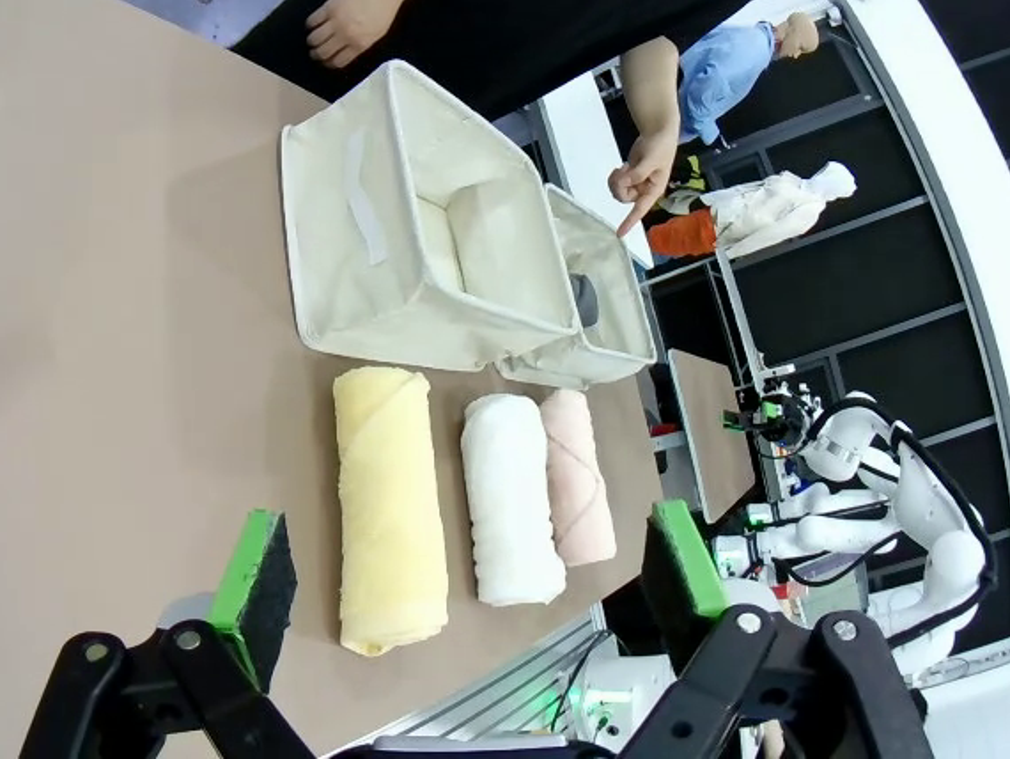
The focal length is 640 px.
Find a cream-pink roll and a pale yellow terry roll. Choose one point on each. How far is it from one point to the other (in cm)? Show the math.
Cream-pink roll: pixel (576, 488), depth ≈ 73.7 cm
Pale yellow terry roll: pixel (396, 580), depth ≈ 42.7 cm
Gap in the image plane ≈ 18.3 cm
Depth gap = 73.7 − 42.7 = 31.0 cm
Total distance = √(gap in the image plane² + depth gap²) = √(18.3² + 31.0²) = 36.0 cm
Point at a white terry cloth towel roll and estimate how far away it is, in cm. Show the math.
Location: (521, 571)
Edges: (500, 393), (523, 601)
Apparent span = √((523 − 500)² + (601 − 393)²) = 209 px
Real span ≈ 20.3 cm
Depth = focal length × real span ÷ apparent span = 640 × 20.3 ÷ 209 = 62.2 cm
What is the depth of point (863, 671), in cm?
7.8
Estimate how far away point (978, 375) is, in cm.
306.0
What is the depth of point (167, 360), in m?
0.40
